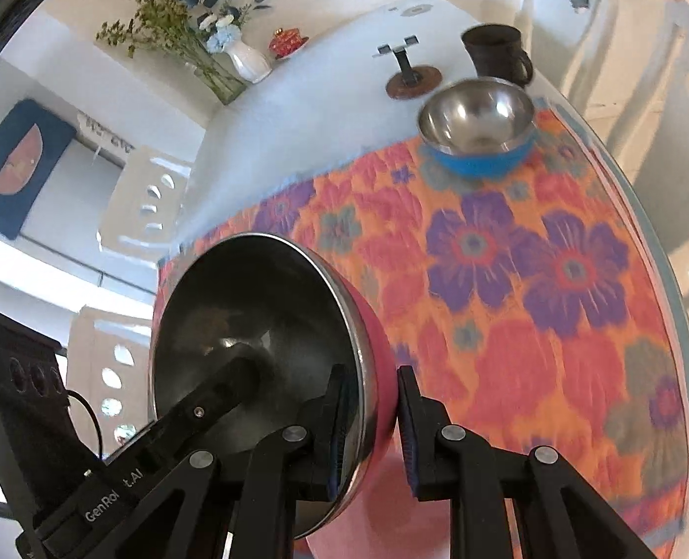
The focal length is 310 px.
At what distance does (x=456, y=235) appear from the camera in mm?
273

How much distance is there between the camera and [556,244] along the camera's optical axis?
0.219m

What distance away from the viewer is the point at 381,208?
33.0 centimetres

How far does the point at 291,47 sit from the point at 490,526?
976 millimetres

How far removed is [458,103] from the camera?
0.268 meters

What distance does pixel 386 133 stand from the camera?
0.385 meters

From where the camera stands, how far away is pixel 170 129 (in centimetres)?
77.2

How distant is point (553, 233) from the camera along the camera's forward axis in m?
0.224

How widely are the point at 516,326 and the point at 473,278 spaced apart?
0.189 feet

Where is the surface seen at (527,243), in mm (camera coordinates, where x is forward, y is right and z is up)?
(234, 161, 34)

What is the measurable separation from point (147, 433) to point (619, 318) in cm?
30.8

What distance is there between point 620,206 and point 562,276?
10.1cm

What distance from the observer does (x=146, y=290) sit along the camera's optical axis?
0.798 m

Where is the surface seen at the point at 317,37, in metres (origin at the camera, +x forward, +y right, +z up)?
(0.714, -0.098, 0.744)

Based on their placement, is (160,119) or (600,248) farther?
(160,119)

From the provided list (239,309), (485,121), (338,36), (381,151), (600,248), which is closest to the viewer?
(239,309)

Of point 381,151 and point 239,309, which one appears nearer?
point 239,309

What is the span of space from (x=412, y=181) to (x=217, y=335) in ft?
0.855

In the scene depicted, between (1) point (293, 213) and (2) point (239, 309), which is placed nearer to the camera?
(2) point (239, 309)

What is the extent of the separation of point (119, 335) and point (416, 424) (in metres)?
0.719

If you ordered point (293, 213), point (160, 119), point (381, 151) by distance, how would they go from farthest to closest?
1. point (160, 119)
2. point (293, 213)
3. point (381, 151)

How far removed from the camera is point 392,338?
0.890ft

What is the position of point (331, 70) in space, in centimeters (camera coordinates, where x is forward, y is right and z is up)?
(55.8, -3.6, 46.2)
